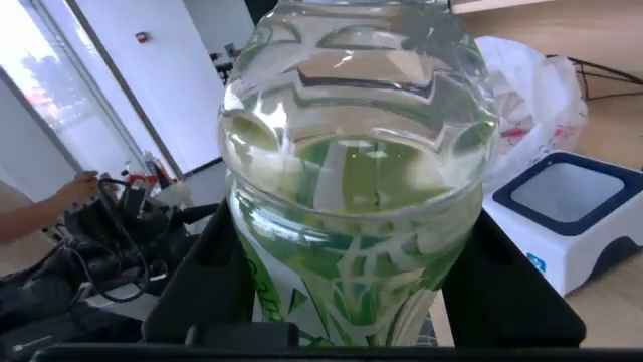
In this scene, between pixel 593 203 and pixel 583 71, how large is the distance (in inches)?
18.24

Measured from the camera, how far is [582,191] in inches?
11.51

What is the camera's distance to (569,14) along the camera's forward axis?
0.611m

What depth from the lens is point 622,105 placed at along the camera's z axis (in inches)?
19.44

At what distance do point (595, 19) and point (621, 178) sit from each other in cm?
46.0

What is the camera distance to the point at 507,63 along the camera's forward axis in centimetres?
51.5

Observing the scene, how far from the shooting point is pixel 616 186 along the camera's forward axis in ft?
0.918

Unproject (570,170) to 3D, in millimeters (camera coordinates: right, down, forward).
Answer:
(240, -9, 316)

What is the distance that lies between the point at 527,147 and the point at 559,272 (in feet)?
0.675

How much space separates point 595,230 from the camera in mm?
263

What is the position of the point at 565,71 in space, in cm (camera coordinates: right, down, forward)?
(33.7, -14.9, 45.3)

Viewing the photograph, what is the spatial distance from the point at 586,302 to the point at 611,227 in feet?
0.217

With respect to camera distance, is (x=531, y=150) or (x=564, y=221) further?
(x=531, y=150)

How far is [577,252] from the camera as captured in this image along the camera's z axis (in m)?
0.264

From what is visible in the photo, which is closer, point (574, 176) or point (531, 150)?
point (574, 176)

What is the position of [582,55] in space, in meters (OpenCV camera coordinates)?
(0.495, -0.235, 0.622)

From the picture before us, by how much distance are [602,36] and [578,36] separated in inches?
1.73

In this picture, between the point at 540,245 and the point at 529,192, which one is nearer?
the point at 540,245

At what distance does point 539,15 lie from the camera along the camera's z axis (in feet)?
2.178

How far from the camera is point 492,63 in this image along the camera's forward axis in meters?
0.545

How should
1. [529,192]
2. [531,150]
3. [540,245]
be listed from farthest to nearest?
1. [531,150]
2. [529,192]
3. [540,245]

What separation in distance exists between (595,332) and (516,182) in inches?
5.63

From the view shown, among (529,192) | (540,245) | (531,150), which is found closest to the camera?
(540,245)
